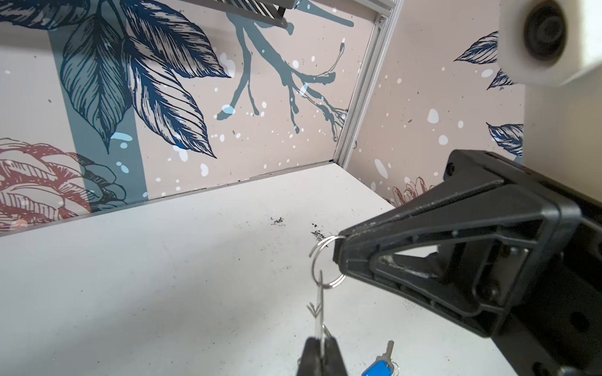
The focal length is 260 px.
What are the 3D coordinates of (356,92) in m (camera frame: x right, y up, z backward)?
(0.169, 0.267, -0.788)

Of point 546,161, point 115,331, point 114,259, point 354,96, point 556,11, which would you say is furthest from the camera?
point 354,96

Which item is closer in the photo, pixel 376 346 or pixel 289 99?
pixel 376 346

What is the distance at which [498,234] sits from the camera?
95 mm

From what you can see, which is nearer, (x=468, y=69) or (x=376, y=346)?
(x=376, y=346)

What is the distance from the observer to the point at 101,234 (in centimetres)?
42.5

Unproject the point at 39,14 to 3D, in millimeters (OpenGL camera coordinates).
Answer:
(-315, 196, -349)

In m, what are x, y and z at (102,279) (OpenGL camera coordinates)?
(-0.265, -0.116, -0.367)

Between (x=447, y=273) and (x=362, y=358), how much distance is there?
0.951ft

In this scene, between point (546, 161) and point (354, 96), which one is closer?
point (546, 161)

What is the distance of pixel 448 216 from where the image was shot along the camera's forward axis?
10.3 cm

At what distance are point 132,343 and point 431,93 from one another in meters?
0.732

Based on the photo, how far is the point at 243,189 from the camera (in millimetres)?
610

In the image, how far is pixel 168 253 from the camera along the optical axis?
423mm

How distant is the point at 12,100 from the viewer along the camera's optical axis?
367 millimetres

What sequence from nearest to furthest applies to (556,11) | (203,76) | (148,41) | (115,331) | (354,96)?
(556,11) < (115,331) < (148,41) < (203,76) < (354,96)

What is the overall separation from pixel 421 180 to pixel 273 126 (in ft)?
1.377

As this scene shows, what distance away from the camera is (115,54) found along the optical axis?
1.348 ft

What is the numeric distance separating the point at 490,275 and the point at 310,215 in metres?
0.484

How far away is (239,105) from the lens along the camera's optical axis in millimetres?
580

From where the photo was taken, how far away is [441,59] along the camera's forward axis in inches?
24.14

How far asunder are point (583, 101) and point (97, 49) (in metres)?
0.517

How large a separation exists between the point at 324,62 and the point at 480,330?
0.659 m
